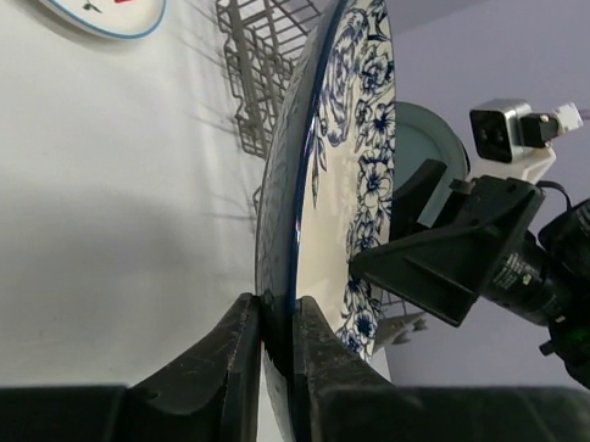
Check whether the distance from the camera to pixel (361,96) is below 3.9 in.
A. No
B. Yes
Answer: A. No
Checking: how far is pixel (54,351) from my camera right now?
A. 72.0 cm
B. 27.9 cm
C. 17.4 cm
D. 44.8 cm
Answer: B. 27.9 cm
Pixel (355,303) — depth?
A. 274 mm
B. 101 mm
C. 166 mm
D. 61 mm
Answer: A. 274 mm
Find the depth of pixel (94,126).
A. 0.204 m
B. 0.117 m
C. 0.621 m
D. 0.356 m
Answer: D. 0.356 m
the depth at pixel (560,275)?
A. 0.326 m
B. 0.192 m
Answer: A. 0.326 m
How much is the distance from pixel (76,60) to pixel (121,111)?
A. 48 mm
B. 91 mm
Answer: A. 48 mm
